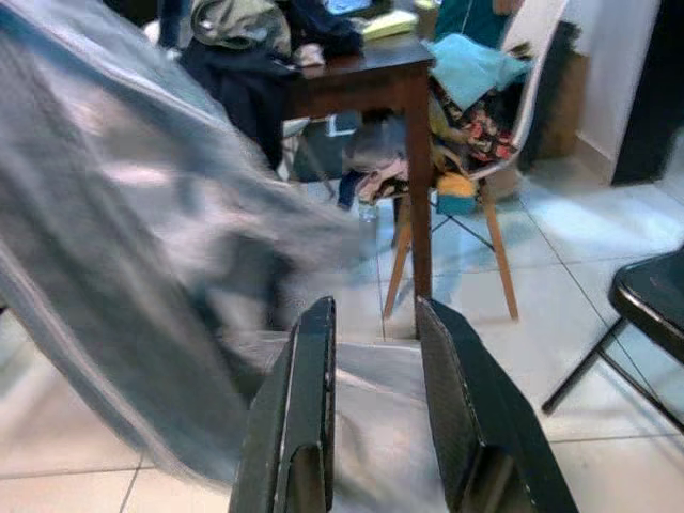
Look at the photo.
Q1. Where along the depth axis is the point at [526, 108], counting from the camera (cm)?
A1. The depth is 93.5 centimeters.

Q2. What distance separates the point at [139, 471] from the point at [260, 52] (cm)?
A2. The distance is about 97.7 centimeters.

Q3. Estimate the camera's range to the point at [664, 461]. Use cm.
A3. Its depth is about 82.2 centimeters.

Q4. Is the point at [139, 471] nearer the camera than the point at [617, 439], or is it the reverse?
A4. It's the point at [617, 439].

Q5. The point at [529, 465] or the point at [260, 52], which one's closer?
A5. Pretty sure it's the point at [529, 465].

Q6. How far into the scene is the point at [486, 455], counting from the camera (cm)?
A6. Approximately 6.7 centimeters.

